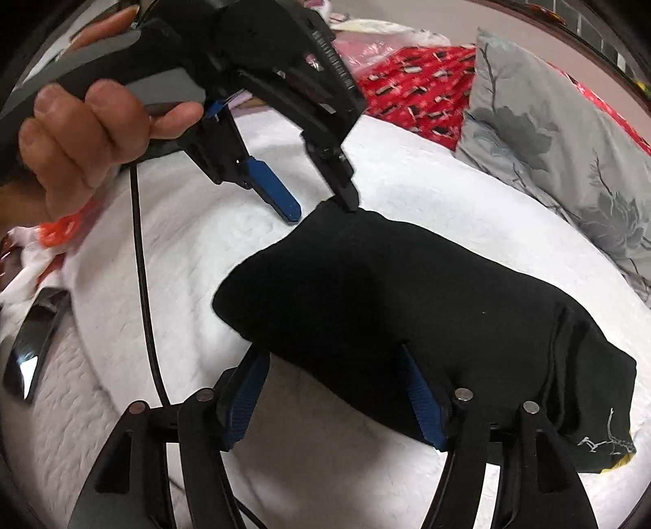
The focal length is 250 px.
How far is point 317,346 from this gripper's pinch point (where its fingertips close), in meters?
0.008

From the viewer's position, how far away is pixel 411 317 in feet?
0.453

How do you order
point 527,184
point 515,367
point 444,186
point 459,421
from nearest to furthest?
point 459,421
point 515,367
point 444,186
point 527,184

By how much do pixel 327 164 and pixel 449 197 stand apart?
17.7 centimetres

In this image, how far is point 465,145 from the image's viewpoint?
0.354 m

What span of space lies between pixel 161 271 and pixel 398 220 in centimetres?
19.8

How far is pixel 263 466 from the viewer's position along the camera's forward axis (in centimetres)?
9.8

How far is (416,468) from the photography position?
100 mm

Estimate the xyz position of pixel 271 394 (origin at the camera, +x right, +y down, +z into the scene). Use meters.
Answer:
(-0.032, 0.062, 0.122)

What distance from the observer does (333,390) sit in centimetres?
12.5

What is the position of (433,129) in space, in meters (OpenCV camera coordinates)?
(0.223, -0.326, 0.443)

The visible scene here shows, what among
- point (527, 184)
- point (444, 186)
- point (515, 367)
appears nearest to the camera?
point (515, 367)

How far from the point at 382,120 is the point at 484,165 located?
0.796 ft

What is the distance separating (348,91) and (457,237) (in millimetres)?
156

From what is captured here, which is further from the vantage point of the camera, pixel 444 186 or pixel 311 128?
pixel 444 186

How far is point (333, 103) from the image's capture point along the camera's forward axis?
0.099 meters

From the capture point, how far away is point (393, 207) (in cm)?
21.7

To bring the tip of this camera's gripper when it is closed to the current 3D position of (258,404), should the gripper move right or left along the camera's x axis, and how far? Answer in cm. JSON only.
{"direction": "left", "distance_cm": 4.0}

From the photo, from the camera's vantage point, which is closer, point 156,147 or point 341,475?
point 341,475

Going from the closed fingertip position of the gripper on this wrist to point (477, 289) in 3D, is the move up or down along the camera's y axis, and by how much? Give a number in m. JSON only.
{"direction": "up", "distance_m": 0.029}

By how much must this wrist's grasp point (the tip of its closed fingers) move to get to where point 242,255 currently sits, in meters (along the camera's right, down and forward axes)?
(-0.066, -0.054, 0.045)

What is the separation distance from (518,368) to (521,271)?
10.5cm

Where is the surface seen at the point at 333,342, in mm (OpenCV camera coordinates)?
(1, 33, 130)

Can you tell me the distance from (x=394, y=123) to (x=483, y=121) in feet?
0.730

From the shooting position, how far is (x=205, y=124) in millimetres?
123

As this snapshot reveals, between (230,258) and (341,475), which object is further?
(230,258)

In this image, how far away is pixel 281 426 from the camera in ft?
0.368
